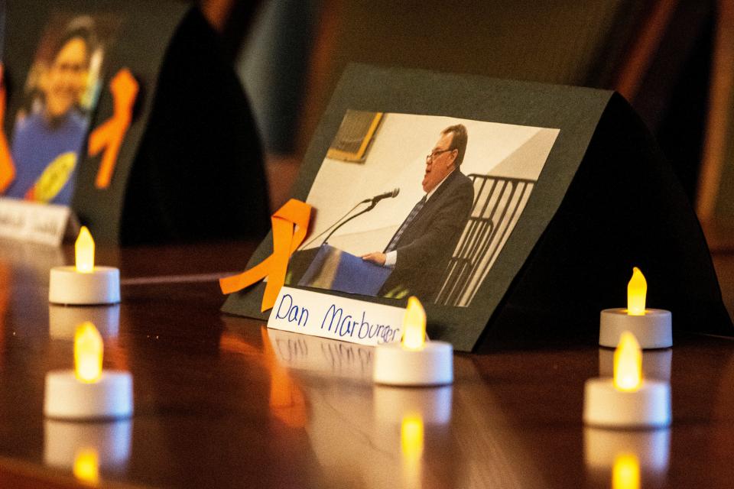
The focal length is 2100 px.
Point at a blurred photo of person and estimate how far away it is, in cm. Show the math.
Position in the image: (53, 119)
Opposite edges: (35, 200), (78, 17)
Apparent span = √((78 - 35)² + (200 - 17)²) = 188 px
Real span ≈ 13.6 cm
Distance from the camera = focal length × real span / apparent span = 2100 × 13.6 / 188 = 151.9 cm
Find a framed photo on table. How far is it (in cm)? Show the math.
Position in the image: (490, 210)
Opposite edges: (299, 183), (700, 237)
Apparent span = √((700 - 299)² + (237 - 183)²) = 405 px
Real span ≈ 19.9 cm
Distance from the camera = focal length × real span / apparent span = 2100 × 19.9 / 405 = 103.2 cm
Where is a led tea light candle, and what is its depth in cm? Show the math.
Position in the image: (88, 384)
Opposite edges: (86, 322), (89, 419)
Apparent span = √((89 - 86)² + (419 - 322)²) = 97 px
Real span ≈ 3.9 cm
Distance from the camera = focal length × real span / apparent span = 2100 × 3.9 / 97 = 84.4 cm
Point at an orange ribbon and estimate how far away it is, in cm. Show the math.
Position in the image: (113, 126)
Opposite edges: (98, 187), (128, 69)
Apparent span = √((128 - 98)² + (187 - 69)²) = 122 px
Real span ≈ 8.4 cm
Distance from the camera = focal length × real span / apparent span = 2100 × 8.4 / 122 = 144.6 cm
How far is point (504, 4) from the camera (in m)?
1.58
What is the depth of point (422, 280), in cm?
100.7
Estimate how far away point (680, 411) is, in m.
0.87
